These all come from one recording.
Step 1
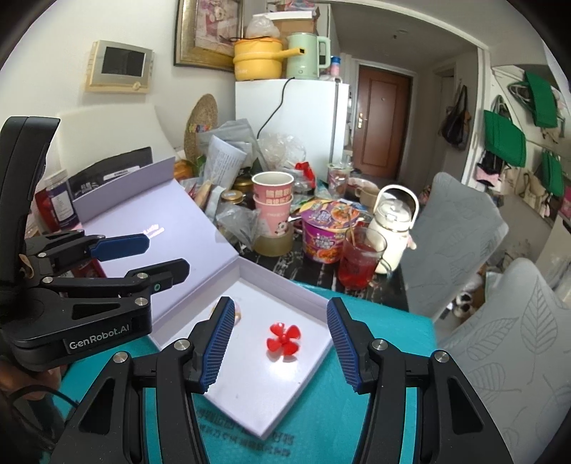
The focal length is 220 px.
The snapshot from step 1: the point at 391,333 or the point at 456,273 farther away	The point at 456,273
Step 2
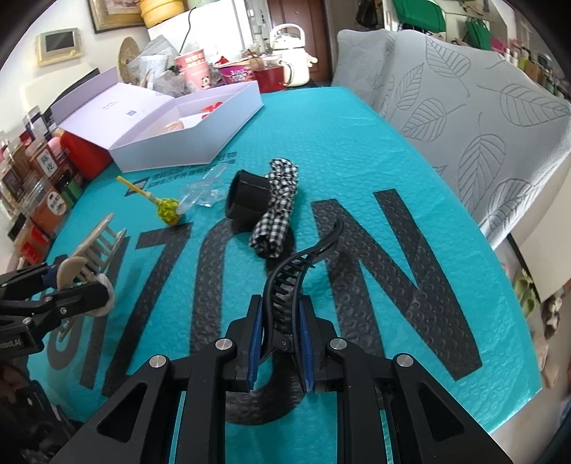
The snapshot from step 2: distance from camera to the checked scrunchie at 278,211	16.7 cm
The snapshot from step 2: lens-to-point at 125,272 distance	18.1 cm
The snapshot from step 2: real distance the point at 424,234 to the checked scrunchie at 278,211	12.1 cm
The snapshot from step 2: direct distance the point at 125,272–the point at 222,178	14.9 cm
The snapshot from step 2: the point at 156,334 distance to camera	13.9 cm
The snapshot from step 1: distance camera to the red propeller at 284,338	30.2 cm
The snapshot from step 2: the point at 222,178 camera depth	23.9 cm
